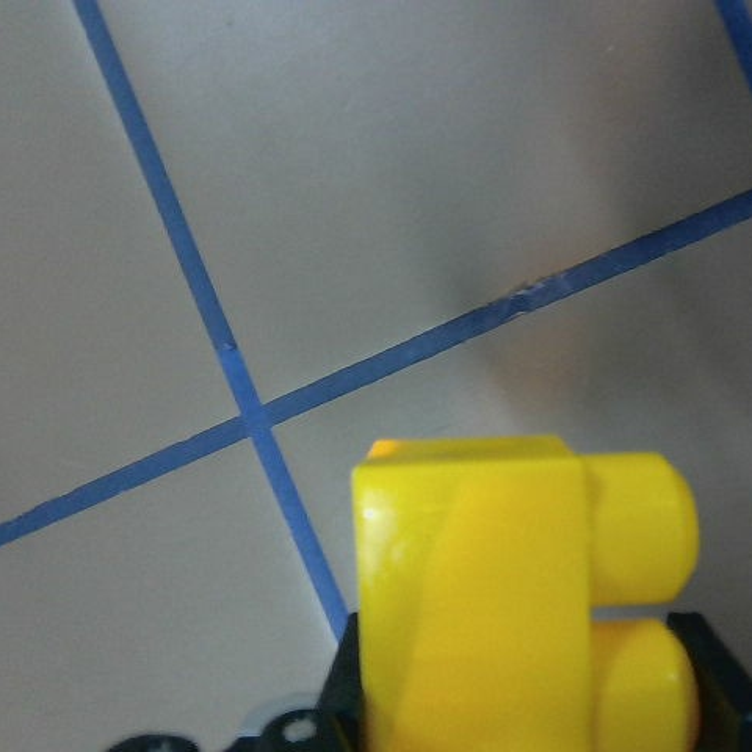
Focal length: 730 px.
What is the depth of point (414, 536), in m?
0.118
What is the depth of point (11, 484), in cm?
32.6
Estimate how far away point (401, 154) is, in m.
0.295
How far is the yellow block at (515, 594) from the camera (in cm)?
12.6
